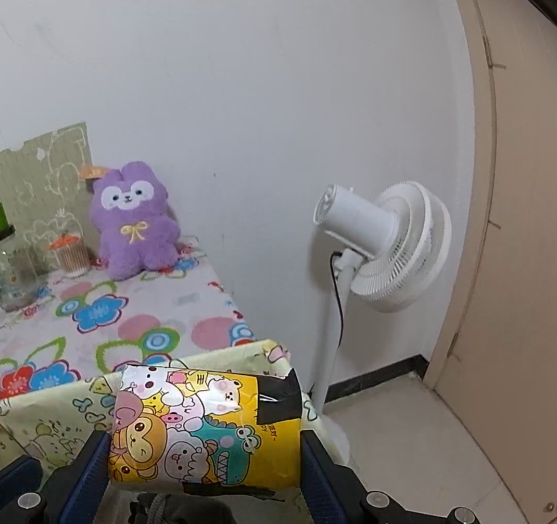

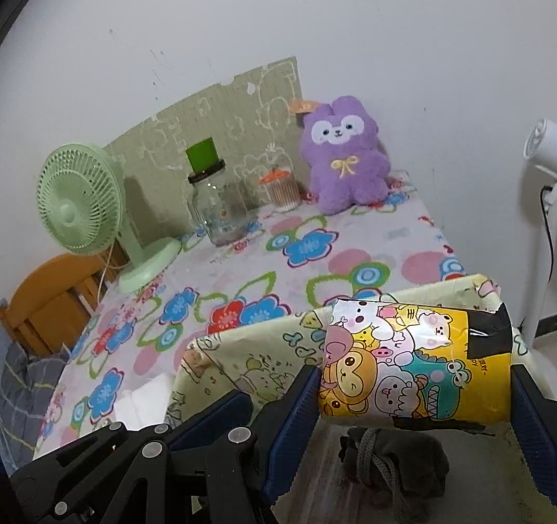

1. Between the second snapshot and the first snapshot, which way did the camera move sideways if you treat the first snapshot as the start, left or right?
left
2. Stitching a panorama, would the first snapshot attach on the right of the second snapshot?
yes
